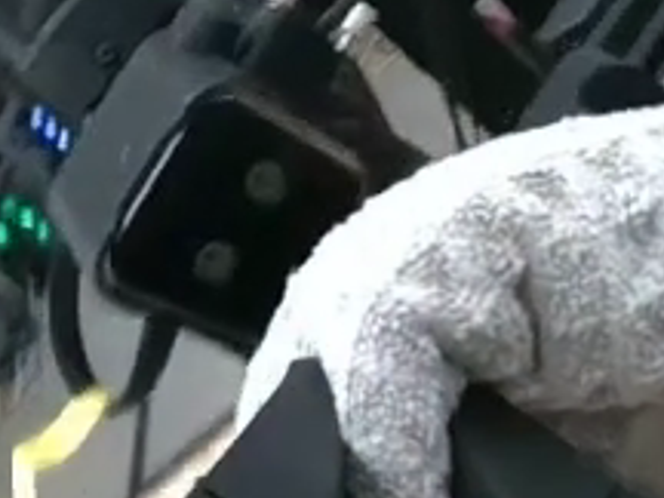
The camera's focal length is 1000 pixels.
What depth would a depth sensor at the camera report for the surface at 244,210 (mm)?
around 205mm
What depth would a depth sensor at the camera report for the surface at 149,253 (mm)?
around 201mm
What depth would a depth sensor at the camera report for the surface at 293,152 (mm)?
around 204mm
